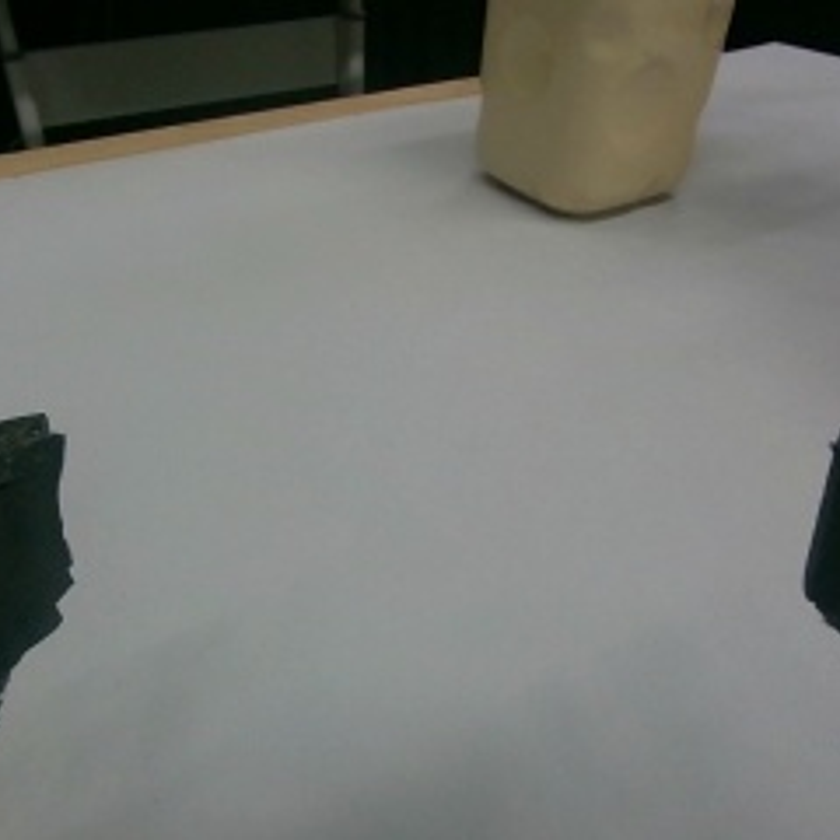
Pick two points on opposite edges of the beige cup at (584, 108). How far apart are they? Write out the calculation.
True size ≈ 9.9 cm
Opposite edges: (481, 108), (705, 108)
Apparent size = 705 − 481 = 224 px
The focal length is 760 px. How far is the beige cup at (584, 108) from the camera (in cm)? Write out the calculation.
Depth = focal length × true size / apparent size = 760 × 9.9 / 224 = 33.6 cm
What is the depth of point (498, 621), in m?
0.176
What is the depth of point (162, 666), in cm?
16.6
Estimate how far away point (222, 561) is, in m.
0.189
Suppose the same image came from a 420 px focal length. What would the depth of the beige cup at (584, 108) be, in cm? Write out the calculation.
Depth = focal length × true size / apparent size = 420 × 9.9 / 224 = 18.6 cm
